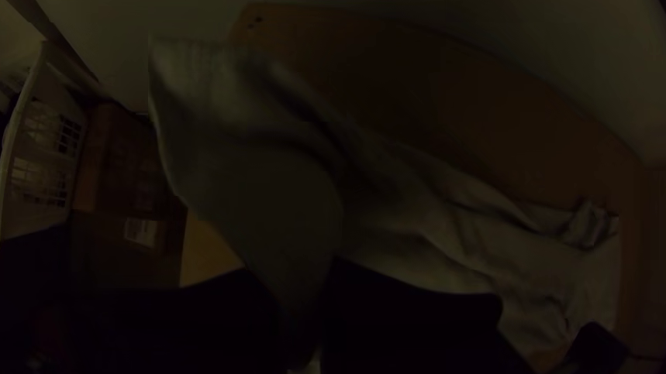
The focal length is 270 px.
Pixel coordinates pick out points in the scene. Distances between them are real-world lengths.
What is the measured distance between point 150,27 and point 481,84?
45.1 centimetres

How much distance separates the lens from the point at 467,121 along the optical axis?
24.7 cm

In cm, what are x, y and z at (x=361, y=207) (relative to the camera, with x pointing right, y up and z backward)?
(1.8, -1.3, -16.7)

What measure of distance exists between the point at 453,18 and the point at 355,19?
0.422 feet

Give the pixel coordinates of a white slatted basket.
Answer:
[6,159]

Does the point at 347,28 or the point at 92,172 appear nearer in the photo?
the point at 347,28

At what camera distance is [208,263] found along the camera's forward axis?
0.635 ft

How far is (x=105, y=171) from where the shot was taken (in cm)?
46.0

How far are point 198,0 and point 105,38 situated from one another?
0.209 meters

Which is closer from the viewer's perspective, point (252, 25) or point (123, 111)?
point (252, 25)

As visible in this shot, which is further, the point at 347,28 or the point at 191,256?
the point at 347,28

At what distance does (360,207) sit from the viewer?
0.166 meters

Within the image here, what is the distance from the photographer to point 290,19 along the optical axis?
24.1 centimetres

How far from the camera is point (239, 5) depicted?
25.8 centimetres

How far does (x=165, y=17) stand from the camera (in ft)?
0.848

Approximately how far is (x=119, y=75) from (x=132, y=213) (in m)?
0.385

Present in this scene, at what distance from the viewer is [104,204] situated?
458mm

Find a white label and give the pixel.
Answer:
(141, 231)

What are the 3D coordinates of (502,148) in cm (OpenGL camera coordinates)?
(18.6, 4.1, -24.8)
